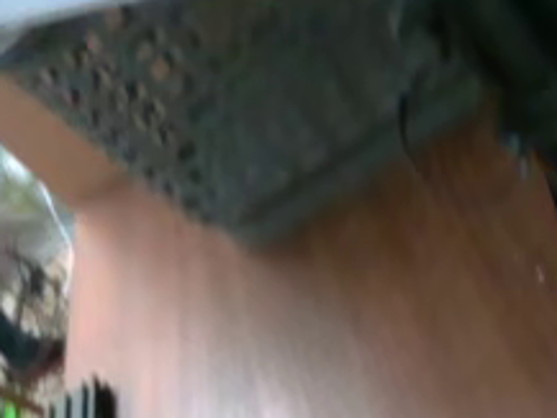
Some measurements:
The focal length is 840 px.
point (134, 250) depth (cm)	87.4
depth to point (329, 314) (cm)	62.6
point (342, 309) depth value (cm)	62.3
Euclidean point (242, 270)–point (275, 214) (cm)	5.8
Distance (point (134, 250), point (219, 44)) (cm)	32.7
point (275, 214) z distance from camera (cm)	72.0
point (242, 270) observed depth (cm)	73.2
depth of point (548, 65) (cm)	32.5
